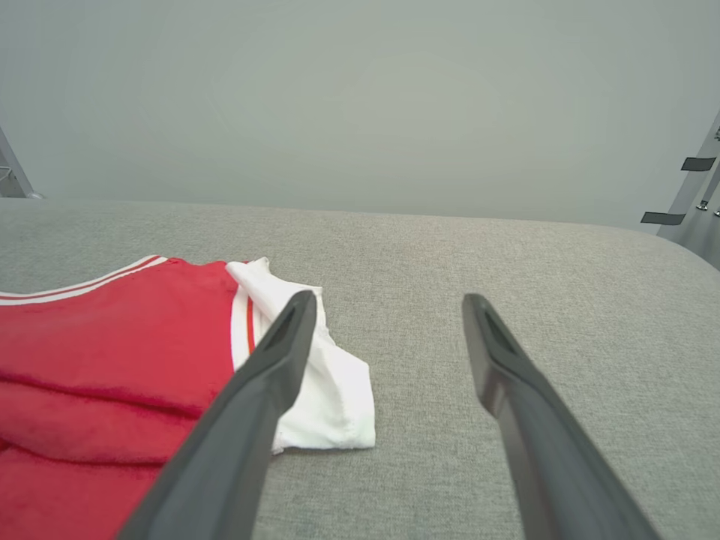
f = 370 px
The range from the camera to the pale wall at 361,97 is 21.1 inches.
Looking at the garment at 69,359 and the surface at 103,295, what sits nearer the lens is the garment at 69,359.
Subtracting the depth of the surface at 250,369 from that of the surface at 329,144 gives 20.0 inches.
